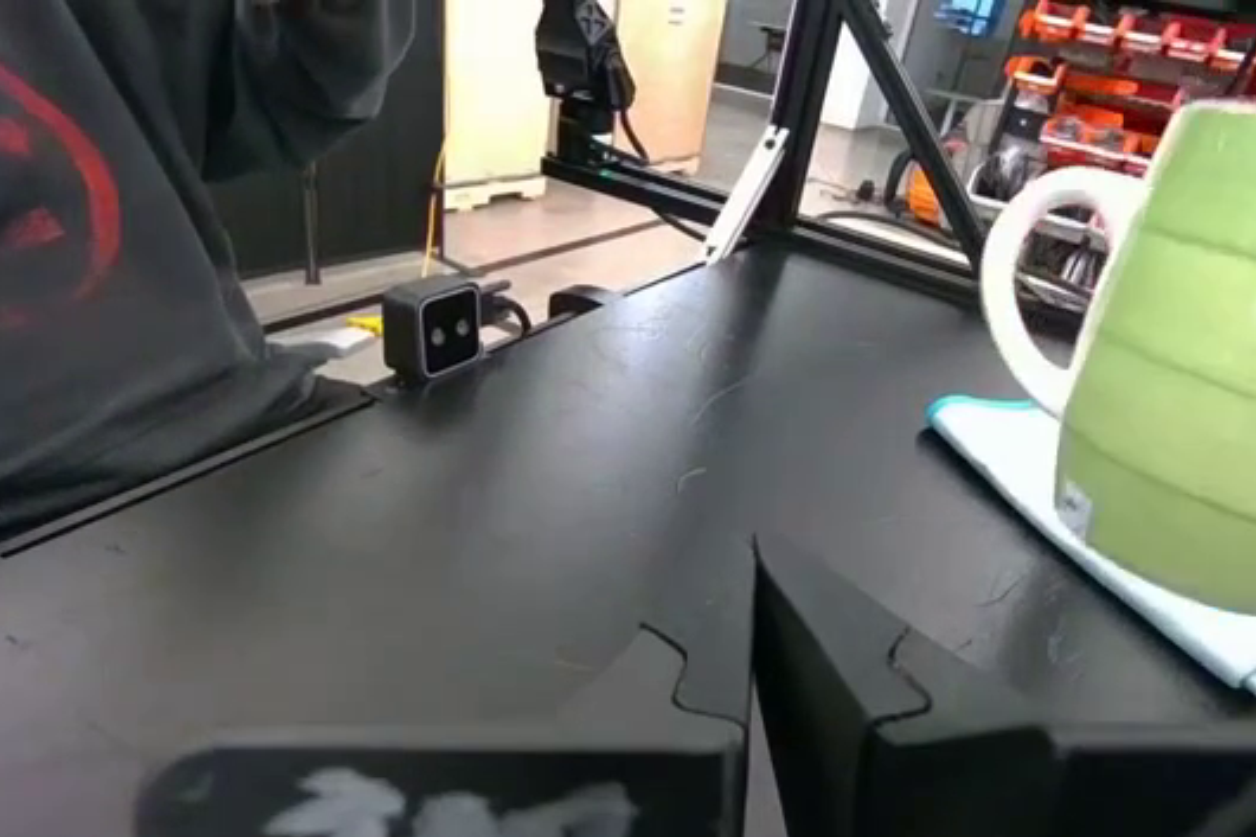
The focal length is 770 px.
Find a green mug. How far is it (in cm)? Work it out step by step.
Location: (1233, 399)
Endpoints: (1203, 103), (1203, 601)
Size in pixels = 601 - 103 = 498 px
Physical size ≈ 11.3 cm
Distance = focal length × physical size / size in pixels = 770 × 11.3 / 498 = 17.5 cm
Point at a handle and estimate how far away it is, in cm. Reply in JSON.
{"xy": [1060, 188], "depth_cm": 21.4}
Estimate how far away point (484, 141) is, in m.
3.131
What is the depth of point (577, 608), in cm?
28.9
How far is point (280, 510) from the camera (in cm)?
31.2
